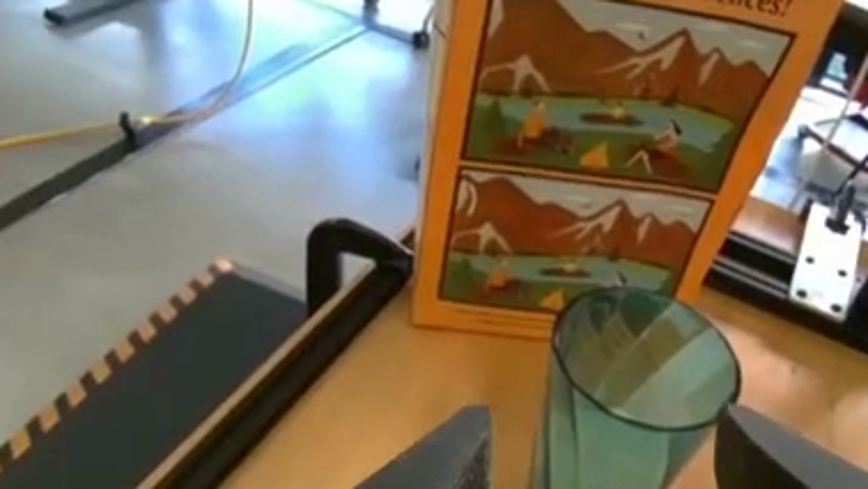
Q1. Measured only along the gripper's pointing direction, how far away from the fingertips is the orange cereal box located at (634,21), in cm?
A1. Estimated 31.5 centimeters.

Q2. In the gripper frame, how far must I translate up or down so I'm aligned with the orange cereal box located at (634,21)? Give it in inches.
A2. Go 2.4 inches up.

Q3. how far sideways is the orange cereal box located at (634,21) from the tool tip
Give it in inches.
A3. Around 1.6 inches to the right.

